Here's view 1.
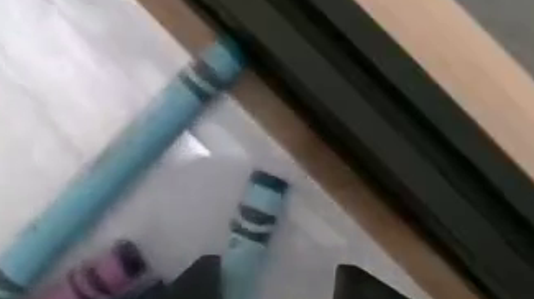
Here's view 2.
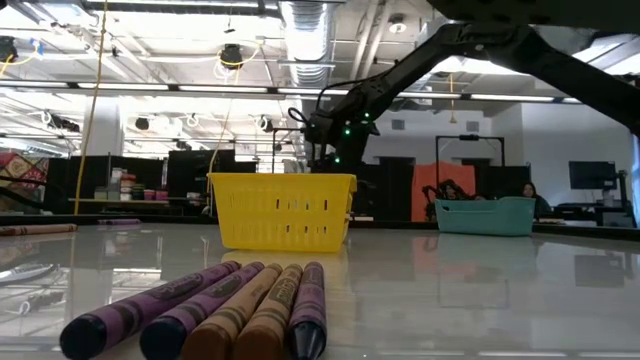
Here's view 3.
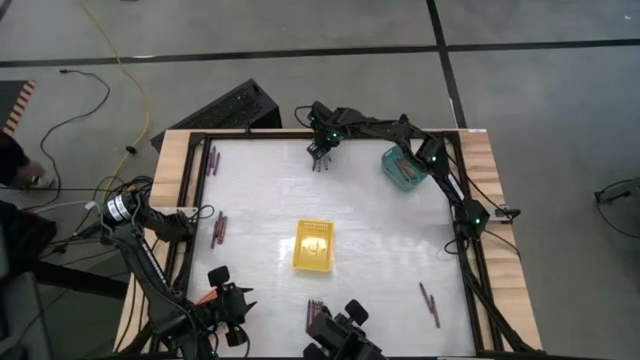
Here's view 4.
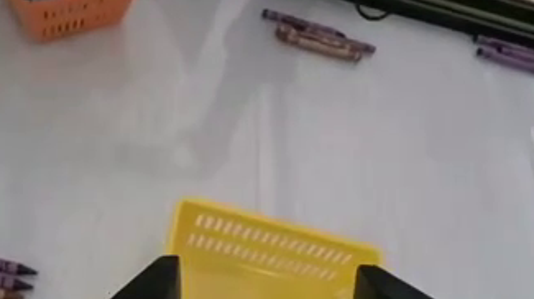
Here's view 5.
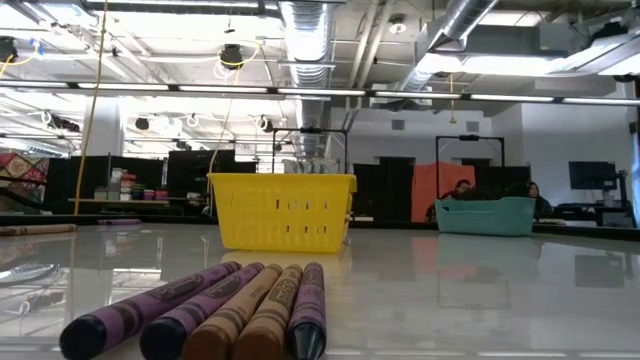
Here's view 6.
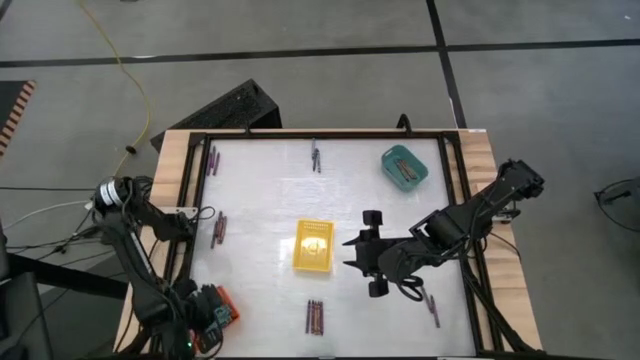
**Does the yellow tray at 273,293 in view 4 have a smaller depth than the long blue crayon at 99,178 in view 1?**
No

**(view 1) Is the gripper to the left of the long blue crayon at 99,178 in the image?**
No

